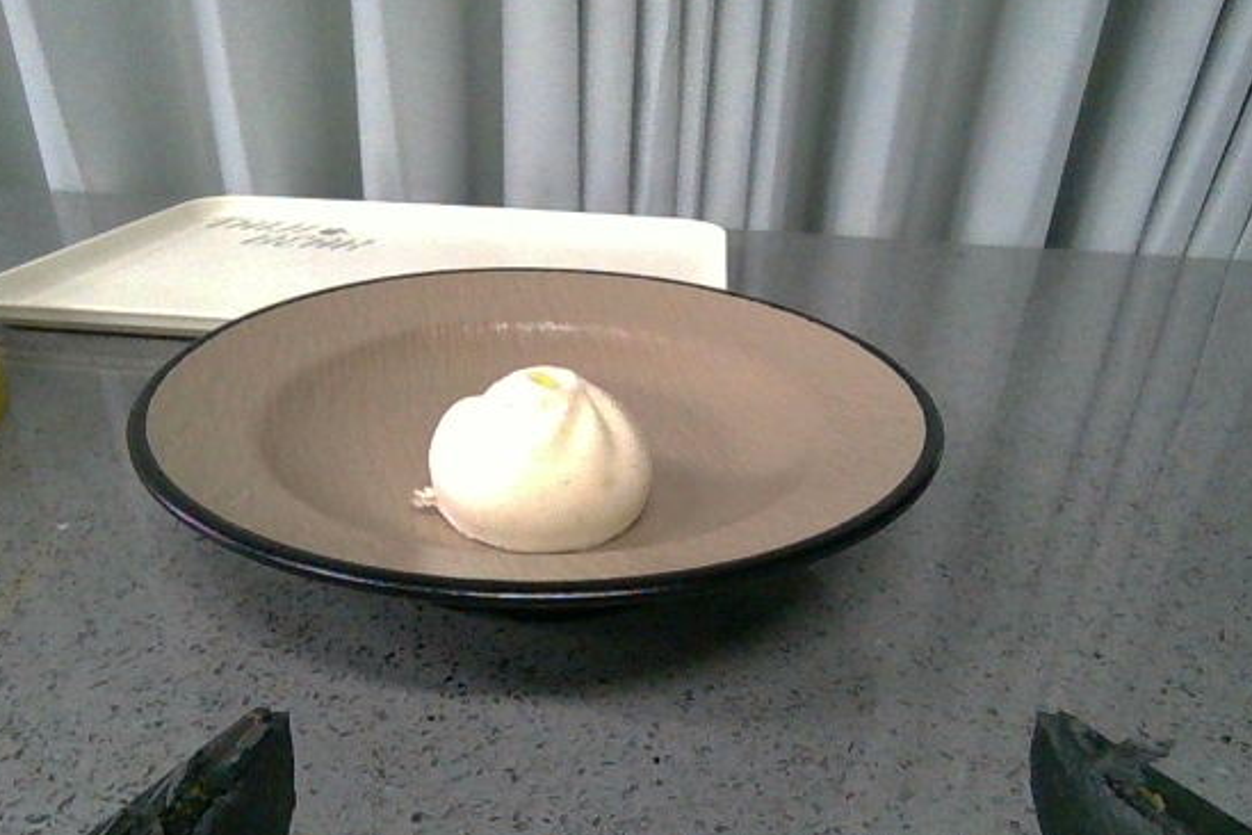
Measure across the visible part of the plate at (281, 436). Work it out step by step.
True span ~ 20.4 cm
Edge pixels: (128, 438), (940, 438)
Apparent span = 940 - 128 = 812 px
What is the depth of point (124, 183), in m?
0.752
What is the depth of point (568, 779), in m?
0.194
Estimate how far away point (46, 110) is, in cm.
70.3
